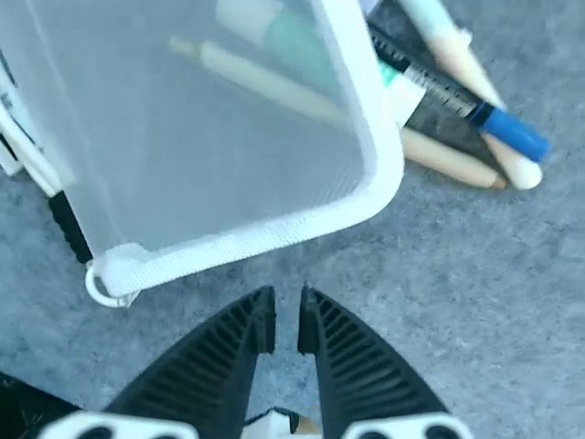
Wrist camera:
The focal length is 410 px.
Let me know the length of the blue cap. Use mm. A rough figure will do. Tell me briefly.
Approximately 25mm.

